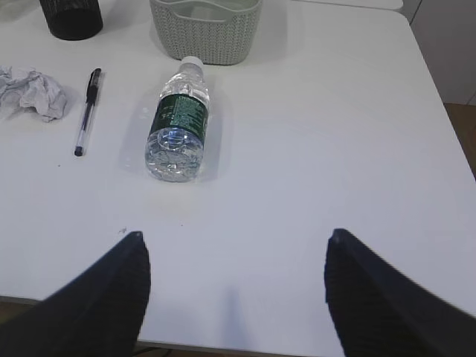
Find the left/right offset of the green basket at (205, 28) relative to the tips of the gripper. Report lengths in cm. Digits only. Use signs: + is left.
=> 3.1
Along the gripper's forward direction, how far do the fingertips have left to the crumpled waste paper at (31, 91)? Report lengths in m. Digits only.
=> 0.332
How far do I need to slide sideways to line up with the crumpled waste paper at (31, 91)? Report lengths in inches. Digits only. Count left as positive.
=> 9.1
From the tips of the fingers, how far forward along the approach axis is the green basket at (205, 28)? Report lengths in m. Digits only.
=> 0.410
